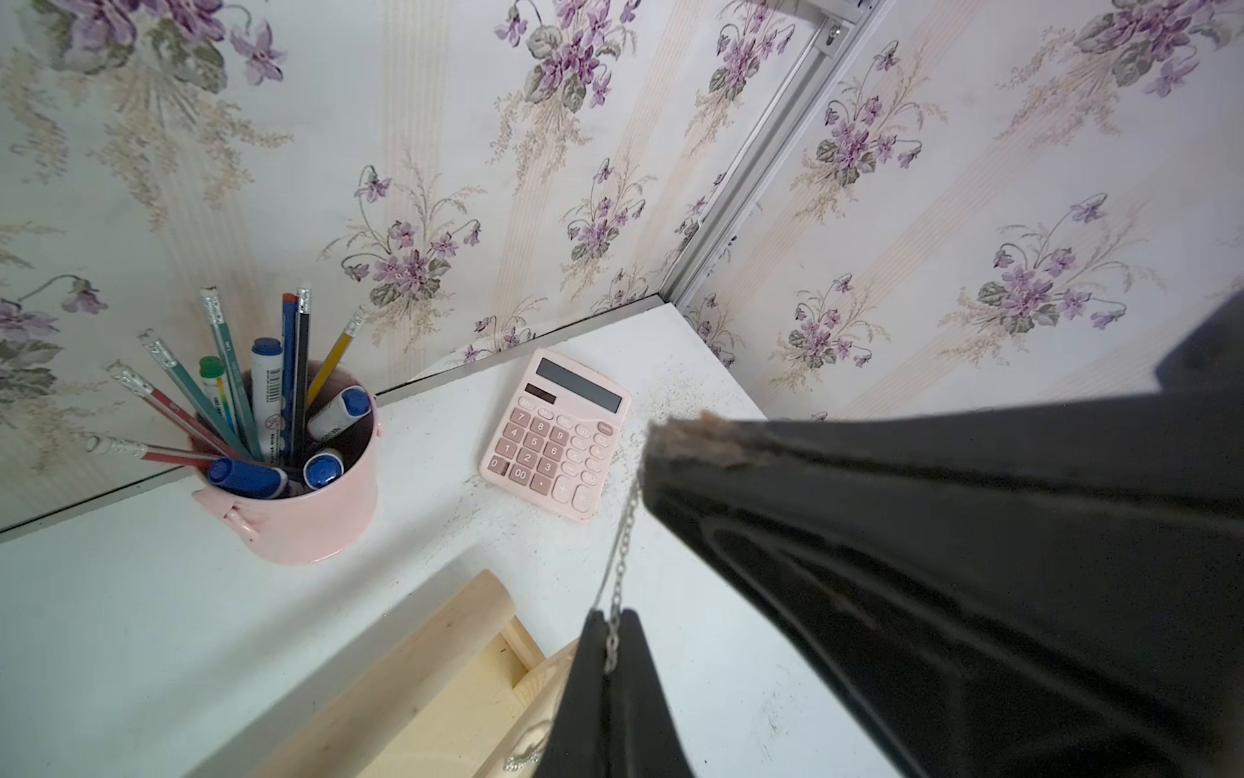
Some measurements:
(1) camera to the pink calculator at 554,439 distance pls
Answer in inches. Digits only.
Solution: 17.4
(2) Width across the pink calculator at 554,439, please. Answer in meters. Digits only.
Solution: 0.118
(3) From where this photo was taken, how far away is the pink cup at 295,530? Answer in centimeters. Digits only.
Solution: 27.1
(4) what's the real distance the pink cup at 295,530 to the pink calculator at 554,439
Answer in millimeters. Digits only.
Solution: 222
